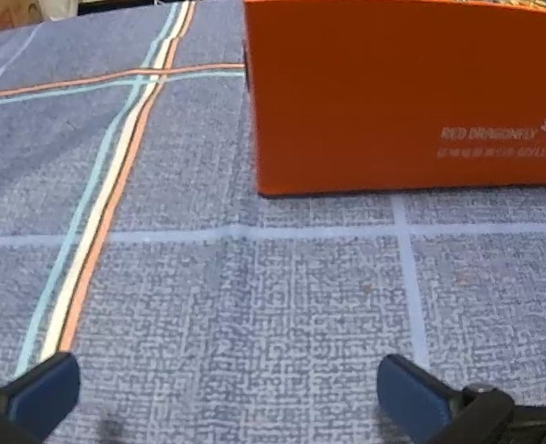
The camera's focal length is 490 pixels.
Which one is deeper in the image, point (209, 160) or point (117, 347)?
point (209, 160)
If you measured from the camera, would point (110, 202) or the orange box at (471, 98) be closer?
orange box at (471, 98)
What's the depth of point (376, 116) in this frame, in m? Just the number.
0.211
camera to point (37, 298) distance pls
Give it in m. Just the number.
0.208
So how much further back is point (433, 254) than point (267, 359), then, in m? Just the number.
0.033
